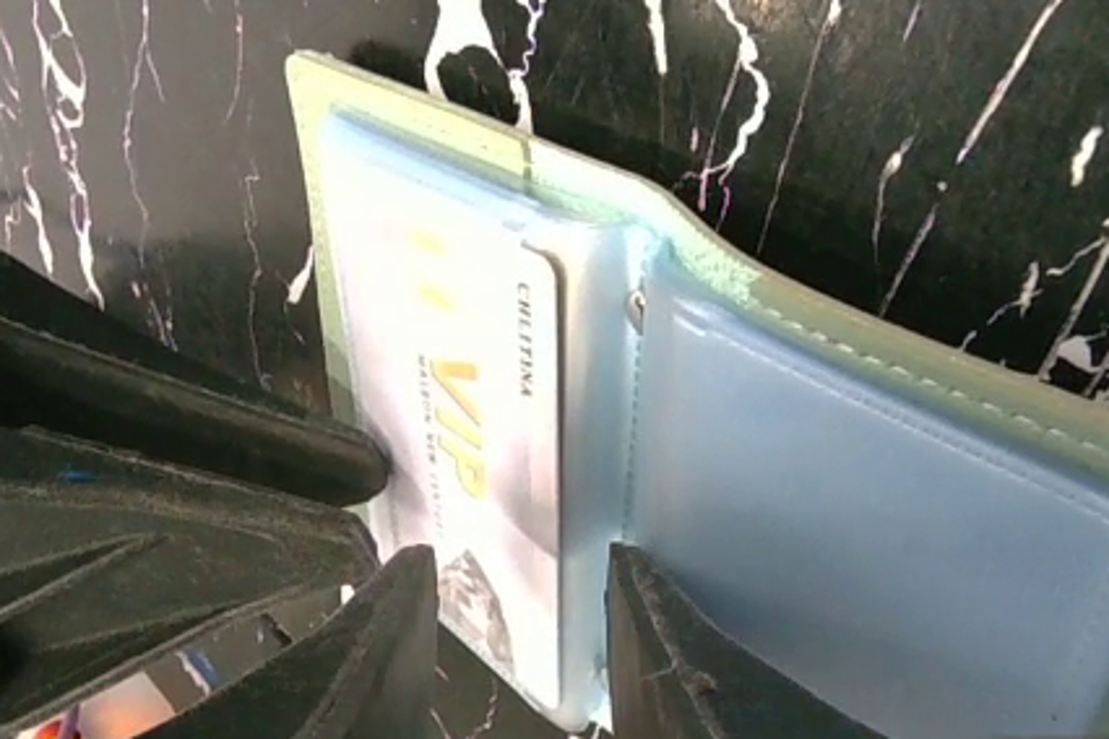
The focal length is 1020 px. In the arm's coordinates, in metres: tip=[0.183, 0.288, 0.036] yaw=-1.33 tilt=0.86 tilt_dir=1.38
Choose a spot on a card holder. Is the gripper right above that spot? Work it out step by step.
Card holder: at (1006, 558)
Spot straight below the gripper: (562, 550)
Gap right in the picture: about 0.062 m
Gap up in the picture: about 0.033 m
Picture right, in the arm's axes = (cos(yaw), sin(yaw)) = (cos(-1.33), sin(-1.33)) = (0.238, -0.971)
Picture up, in the arm's axes = (-sin(yaw), cos(yaw)) = (0.971, 0.238)
Move = gap right * picture right + gap up * picture up = 0.062 * (0.238, -0.971) + 0.033 * (0.971, 0.238) = (0.047, -0.052) m
New position = tip + move = (0.183, 0.288) + (0.047, -0.052) = (0.230, 0.236) m
Length of the move = sqrt(0.047^2 + (-0.052)^2) = 0.070 m
Lined up (within 0.02 m)? 0.070 >= 0.02, so no
